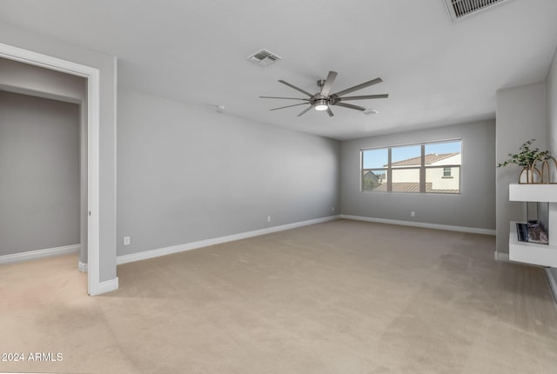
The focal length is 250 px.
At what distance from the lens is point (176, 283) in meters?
2.87

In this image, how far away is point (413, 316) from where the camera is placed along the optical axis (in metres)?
2.18

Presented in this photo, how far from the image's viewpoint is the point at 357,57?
9.12 ft

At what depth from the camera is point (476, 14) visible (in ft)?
6.76

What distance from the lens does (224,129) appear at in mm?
4957

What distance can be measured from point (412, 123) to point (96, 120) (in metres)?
6.19

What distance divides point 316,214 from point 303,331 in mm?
5479

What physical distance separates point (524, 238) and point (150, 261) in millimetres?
4574

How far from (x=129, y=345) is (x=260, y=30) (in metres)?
2.82

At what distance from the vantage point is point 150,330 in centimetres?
197

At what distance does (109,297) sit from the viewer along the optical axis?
253 centimetres

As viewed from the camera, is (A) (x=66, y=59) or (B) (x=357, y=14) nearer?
(B) (x=357, y=14)

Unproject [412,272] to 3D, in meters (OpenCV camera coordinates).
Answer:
(1.78, 1.13, 3.24)

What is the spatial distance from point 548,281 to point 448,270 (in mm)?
1015

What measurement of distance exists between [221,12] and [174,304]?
2684 millimetres

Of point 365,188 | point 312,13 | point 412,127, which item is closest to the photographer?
point 312,13

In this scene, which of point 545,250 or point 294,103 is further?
point 294,103

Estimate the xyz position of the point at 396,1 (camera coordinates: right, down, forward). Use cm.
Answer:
(93, -146, 192)

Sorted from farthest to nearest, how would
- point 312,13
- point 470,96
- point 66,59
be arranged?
point 470,96 > point 66,59 > point 312,13

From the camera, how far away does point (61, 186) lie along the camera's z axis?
4.04 meters

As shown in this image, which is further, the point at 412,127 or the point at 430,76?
the point at 412,127

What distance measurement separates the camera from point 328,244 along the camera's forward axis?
471cm

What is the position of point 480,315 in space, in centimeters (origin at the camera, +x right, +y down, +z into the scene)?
(182, 115, 220)
